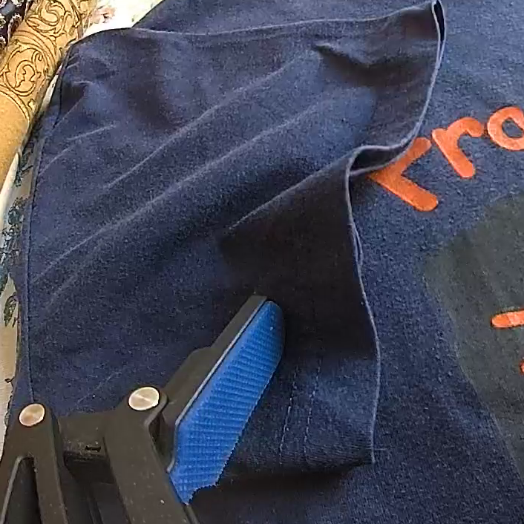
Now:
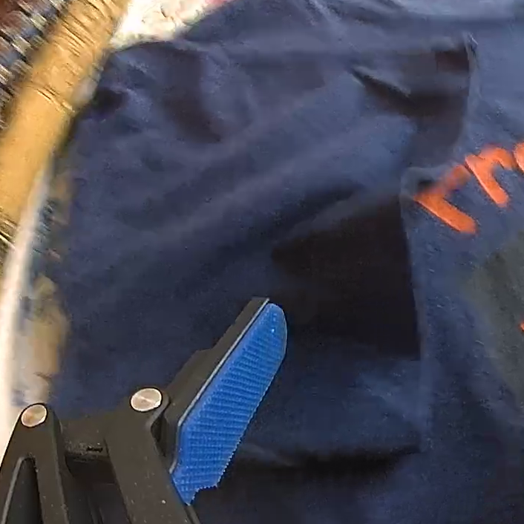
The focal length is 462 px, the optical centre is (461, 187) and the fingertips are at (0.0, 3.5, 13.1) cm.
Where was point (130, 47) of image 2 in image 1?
[92, 38]
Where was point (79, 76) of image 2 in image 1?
[43, 73]
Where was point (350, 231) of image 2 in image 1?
[298, 215]
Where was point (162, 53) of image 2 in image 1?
[123, 42]
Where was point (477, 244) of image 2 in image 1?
[441, 225]
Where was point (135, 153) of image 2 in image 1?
[94, 147]
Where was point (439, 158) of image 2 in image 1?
[399, 131]
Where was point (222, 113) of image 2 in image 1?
[179, 100]
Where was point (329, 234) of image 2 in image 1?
[276, 220]
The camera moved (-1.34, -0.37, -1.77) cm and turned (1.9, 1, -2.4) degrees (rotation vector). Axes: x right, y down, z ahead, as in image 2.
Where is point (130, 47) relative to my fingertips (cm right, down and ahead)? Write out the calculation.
Same point in image 1: (92, 38)
Lens distortion: too large to triangulate
Estimated depth ≈ 19.2 cm
Right of the camera ≈ -17.8 cm
Down from the camera ≈ -7.6 cm
From the fingertips = (right, down, depth) - fingertips = (-17.8, -7.6, 19.2) - (0.0, 3.5, 13.1) = (-17.8, -11.1, 6.1) cm
Between the fingers? no
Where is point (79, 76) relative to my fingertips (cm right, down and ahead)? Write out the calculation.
Same point in image 1: (43, 73)
Lens distortion: too large to triangulate
Estimated depth ≈ 16.8 cm
Right of the camera ≈ -19.3 cm
Down from the camera ≈ -5.6 cm
From the fingertips = (right, down, depth) - fingertips = (-19.3, -5.6, 16.8) - (0.0, 3.5, 13.1) = (-19.3, -9.1, 3.7) cm
Between the fingers? no
